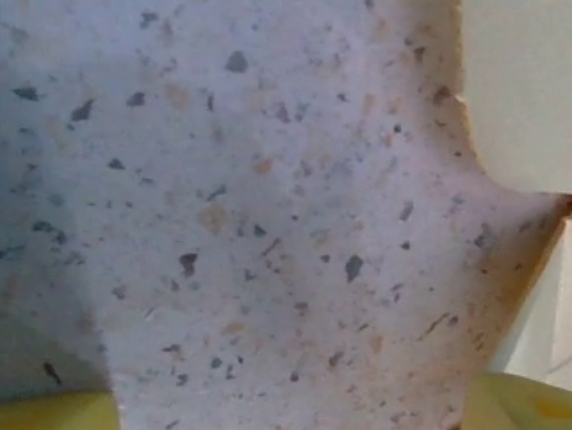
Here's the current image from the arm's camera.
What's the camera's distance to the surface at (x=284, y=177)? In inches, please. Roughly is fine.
~4 in

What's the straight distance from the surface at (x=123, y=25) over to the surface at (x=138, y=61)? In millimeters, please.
~4 mm

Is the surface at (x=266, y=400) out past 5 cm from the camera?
yes

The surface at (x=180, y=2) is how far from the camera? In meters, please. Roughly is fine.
~0.08 m

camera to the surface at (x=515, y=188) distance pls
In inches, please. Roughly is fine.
~5 in

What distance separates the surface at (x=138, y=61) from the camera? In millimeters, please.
~76 mm

